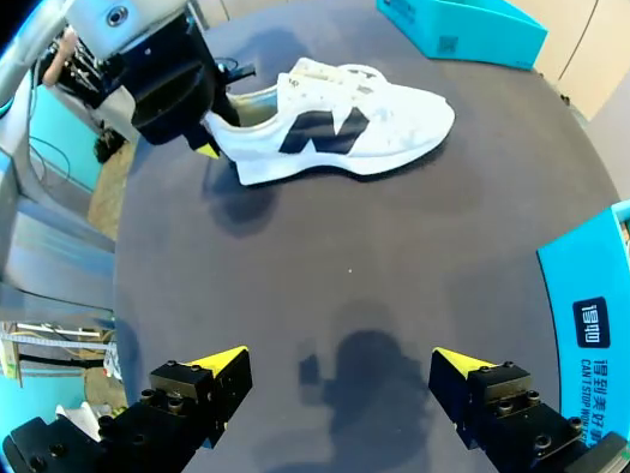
(1) Calculate the distance from the white shoe seen at x=341, y=135 to the surface at x=432, y=402.
Solution: 31.5 centimeters
(2) Judging from the image, how far is the surface at x=465, y=301 from the surface at x=304, y=351?
Solution: 18.4 centimeters
(3) How much farther from the viewer is the surface at x=394, y=181 than the surface at x=432, y=402?
Solution: 9.2 centimeters
(4) How far would I have to move to get from the surface at x=385, y=141 to the surface at x=394, y=181 in a straight line?
Solution: 5.2 centimeters
(5) In this picture, how far from the camera is the white shoe seen at x=341, y=135?
Solution: 27.3 centimeters
